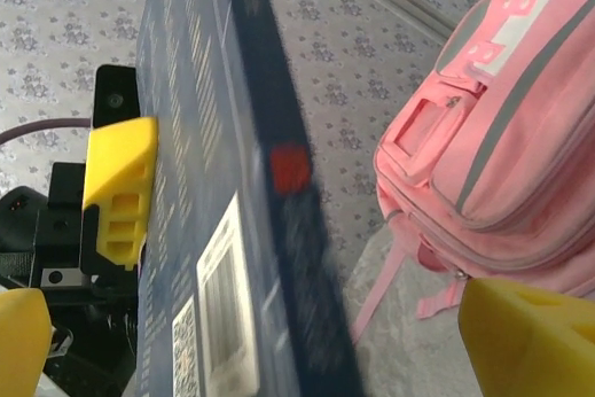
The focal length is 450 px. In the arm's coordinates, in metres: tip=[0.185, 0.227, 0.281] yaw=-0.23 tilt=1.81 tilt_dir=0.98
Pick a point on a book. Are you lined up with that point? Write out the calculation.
Book: pixel (212, 205)
Where the gripper would land if lowered straight down: (253, 305)
Error right in the picture ≈ 0.014 m (measured parallel to the ground, though from here the point appears left of the landing spot)
Error up in the picture ≈ -0.007 m (measured parallel to the ground, though from here the point appears above the landing spot)
Picture right, in the arm's axes = (cos(yaw), sin(yaw)) = (cos(-0.23), sin(-0.23)) = (0.974, -0.228)
Picture up, in the arm's axes = (-sin(yaw), cos(yaw)) = (0.228, 0.974)
Move = error right × picture right + error up × picture up = 0.014 × (0.974, -0.228) + (-0.007) × (0.228, 0.974) = (0.012, -0.010) m
Goal = tip + move = (0.185, 0.227) + (0.012, -0.010) = (0.197, 0.217) m
Distance to move = √(0.012² + (-0.010)²) = 0.016 m
Lined up (within 0.02 m)? 0.016 < 0.02, so yes
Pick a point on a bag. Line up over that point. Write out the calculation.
Bag: pixel (522, 123)
Where the gripper would land if lowered straight down: (253, 305)
Error right in the picture ≈ 0.148 m
Error up in the picture ≈ 0.235 m
Picture right, in the arm's axes = (cos(yaw), sin(yaw)) = (cos(-0.23), sin(-0.23)) = (0.974, -0.228)
Picture up, in the arm's axes = (-sin(yaw), cos(yaw)) = (0.228, 0.974)
Move = error right × picture right + error up × picture up = 0.148 × (0.974, -0.228) + 0.235 × (0.228, 0.974) = (0.198, 0.195) m
Goal = tip + move = (0.185, 0.227) + (0.198, 0.195) = (0.383, 0.422) m
Distance to move = √(0.198² + 0.195²) = 0.278 m
Lined up already (within 0.02 m)? 0.278 ≥ 0.02, so no
